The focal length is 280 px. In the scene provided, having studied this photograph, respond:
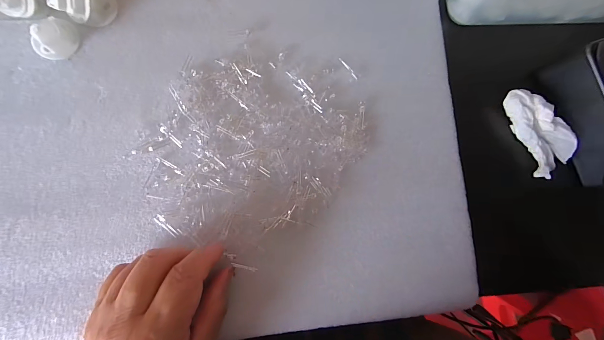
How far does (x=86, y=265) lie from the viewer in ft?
0.689

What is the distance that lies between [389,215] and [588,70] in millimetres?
214

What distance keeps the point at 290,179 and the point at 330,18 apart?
15.0 centimetres

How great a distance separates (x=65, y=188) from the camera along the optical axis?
215 mm

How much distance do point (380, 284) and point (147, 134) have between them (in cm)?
22.5

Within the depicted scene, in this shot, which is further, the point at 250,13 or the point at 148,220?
the point at 250,13

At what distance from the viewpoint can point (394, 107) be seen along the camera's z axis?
254 millimetres

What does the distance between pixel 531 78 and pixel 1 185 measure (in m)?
0.484

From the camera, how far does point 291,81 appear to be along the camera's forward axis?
0.241 meters

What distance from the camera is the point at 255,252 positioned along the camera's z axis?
22.4 centimetres

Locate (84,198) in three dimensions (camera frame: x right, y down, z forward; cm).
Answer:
(-16.6, 2.1, 21.5)

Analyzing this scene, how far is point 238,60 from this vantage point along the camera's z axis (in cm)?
23.8

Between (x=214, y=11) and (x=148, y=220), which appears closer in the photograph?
(x=148, y=220)

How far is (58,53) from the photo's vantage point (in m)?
0.219

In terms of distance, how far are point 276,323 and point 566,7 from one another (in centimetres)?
39.1

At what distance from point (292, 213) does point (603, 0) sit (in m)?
0.343

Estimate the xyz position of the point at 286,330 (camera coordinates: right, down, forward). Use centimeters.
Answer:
(-1.2, 12.7, 22.3)

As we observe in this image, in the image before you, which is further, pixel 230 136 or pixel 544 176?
pixel 544 176

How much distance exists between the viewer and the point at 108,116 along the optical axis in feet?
0.738

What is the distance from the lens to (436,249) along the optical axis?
245mm

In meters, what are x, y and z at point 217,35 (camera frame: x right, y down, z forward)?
(-0.072, -0.115, 0.241)
